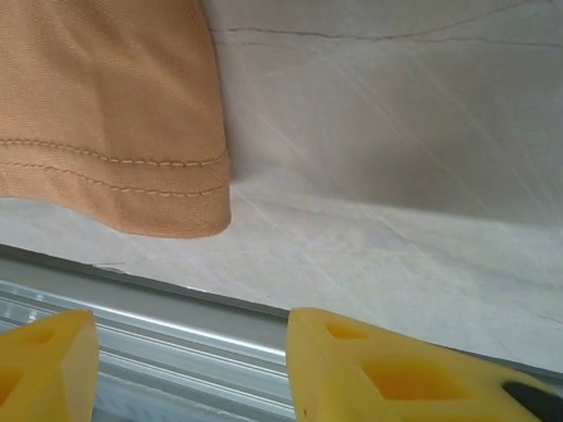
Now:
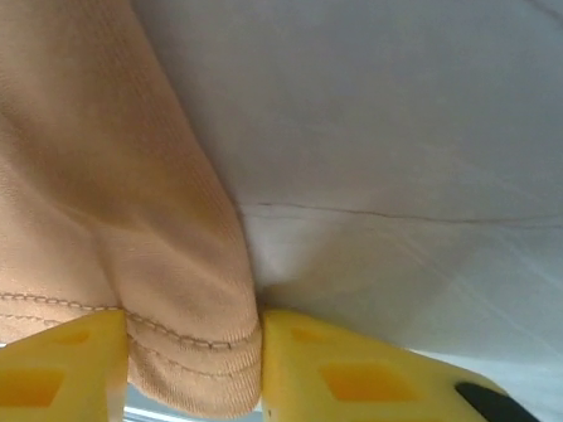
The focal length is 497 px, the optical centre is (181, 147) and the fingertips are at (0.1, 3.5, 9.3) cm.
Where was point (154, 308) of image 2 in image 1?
[137, 141]
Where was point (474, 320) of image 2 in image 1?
[401, 155]
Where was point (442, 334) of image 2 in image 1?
[376, 173]
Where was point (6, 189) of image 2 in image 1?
[29, 16]
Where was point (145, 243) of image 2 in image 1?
[135, 71]
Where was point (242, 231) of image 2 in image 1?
[215, 59]
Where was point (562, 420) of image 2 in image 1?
[481, 275]
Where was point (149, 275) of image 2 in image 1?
[135, 106]
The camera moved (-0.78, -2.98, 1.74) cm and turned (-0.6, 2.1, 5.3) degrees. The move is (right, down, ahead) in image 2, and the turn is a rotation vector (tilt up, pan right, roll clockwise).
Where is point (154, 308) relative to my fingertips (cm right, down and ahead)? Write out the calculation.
In image 1: (137, 141)
Lens distortion: small
Without the rotation = (137, 141) rotated by (0.6, -2.1, -5.3) degrees = (118, 141)
Shift in y = 141 - 308 = -167 px
Pixels from centre = 141 - 147 = -6 px
Depth = (focal length * move down - pixels from centre * move ahead) / shift = (497 * (-2.98) - (-6) * 1.74) / (-167) = (-1481.06 - (-10.44)) / (-167) = -1470.62 / (-167) = 8.8 cm
Right of the camera = (x - centre x) * depth / focal length = (154 - 181) * 8.8 / 497 = -0.5 cm
Down from the camera = (y - centre y) * depth / focal length = (308 - 147) * 8.8 / 497 = 2.9 cm
From the fingertips = (right, down, depth) - fingertips = (-0.5, 2.9, 8.8) - (0.1, 3.5, 9.3) = (-0.6, -0.6, -0.5) cm
Between the fingers? yes
